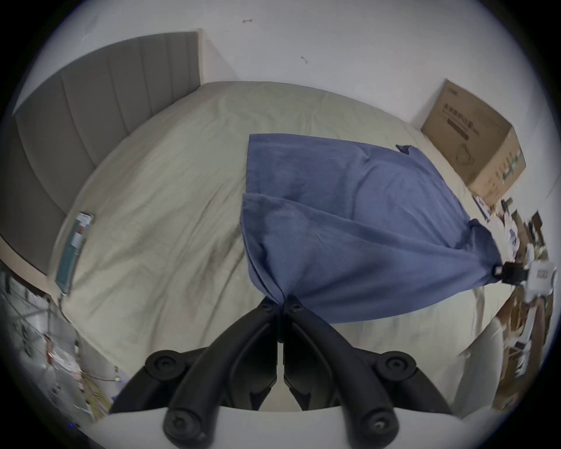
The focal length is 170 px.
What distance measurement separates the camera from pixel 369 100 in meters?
0.730

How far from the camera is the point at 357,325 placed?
0.562ft

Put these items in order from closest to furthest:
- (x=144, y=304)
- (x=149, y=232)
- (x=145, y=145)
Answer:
1. (x=144, y=304)
2. (x=149, y=232)
3. (x=145, y=145)

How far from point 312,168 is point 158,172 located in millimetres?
296

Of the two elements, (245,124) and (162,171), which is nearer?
(162,171)

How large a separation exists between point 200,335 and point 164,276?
3.33 inches

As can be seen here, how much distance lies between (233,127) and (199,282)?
1.167 ft

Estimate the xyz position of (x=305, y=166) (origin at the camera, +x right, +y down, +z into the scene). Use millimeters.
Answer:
(44, -104, 281)

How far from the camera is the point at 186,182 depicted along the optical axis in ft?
0.813

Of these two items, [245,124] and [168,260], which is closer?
[168,260]

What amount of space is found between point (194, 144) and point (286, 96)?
18.48 inches

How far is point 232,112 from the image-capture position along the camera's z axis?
1.338 feet

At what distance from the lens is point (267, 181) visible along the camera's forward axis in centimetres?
25.8

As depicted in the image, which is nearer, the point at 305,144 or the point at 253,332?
the point at 253,332

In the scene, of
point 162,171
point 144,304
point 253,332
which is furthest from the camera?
point 162,171

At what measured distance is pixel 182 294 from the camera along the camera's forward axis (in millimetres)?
161

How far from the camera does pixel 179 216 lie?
21.3 cm

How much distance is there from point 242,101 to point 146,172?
40.8 centimetres

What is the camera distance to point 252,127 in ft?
1.181

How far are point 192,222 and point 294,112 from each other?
1.455ft

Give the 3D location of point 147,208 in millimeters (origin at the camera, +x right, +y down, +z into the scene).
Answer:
(-217, -28, 214)

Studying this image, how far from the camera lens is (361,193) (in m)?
0.264

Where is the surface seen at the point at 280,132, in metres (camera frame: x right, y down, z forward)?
(-0.002, -0.221, 0.356)
